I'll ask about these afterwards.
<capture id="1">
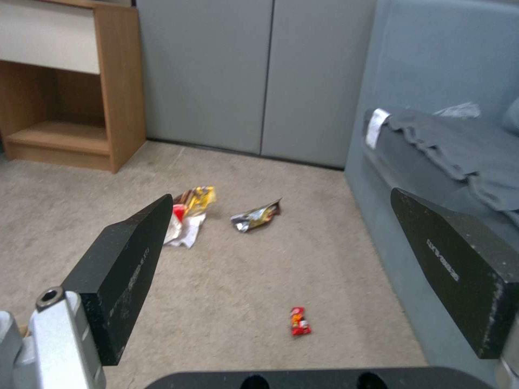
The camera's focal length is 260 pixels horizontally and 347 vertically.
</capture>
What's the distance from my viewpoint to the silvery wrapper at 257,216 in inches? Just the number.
32.1

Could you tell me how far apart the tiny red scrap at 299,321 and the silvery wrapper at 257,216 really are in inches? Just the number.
12.2

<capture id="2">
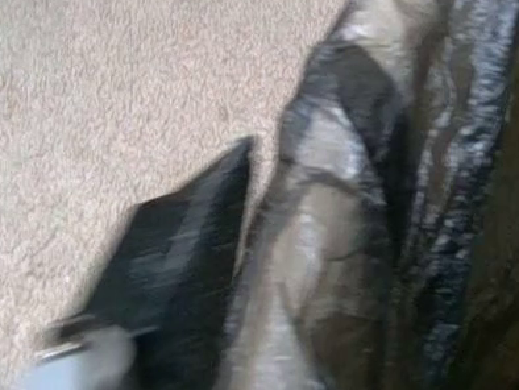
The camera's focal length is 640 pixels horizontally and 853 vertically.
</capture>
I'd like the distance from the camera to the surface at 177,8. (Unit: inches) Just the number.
15.8

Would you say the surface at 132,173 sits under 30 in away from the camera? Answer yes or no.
yes

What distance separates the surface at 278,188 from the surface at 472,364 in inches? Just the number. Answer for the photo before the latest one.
26.8

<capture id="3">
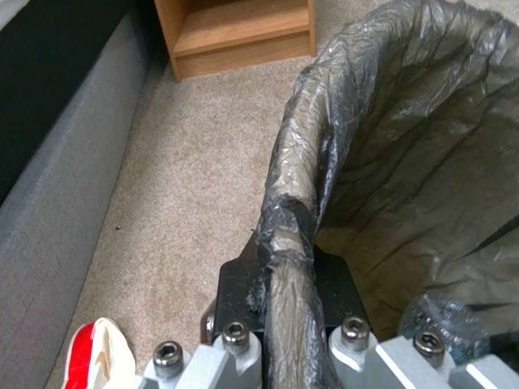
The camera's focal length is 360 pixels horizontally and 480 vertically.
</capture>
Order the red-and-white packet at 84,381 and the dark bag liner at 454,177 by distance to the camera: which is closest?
dark bag liner

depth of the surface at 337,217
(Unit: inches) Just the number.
8.2

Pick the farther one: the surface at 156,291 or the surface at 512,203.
surface at 156,291

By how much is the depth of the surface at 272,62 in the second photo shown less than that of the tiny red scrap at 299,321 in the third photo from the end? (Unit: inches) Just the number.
7.3

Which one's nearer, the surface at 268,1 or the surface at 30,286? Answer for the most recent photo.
surface at 30,286

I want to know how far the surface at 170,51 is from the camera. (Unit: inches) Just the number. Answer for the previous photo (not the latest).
15.4

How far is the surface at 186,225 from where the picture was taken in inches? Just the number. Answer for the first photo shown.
29.8

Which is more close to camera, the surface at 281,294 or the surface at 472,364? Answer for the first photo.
surface at 472,364

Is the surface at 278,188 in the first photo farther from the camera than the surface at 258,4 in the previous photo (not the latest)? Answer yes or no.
yes

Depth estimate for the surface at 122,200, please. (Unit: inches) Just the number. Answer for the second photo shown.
14.7

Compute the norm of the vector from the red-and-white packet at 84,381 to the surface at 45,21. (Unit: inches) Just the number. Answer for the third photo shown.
16.8

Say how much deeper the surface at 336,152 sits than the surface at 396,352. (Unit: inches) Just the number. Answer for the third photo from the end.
25.1

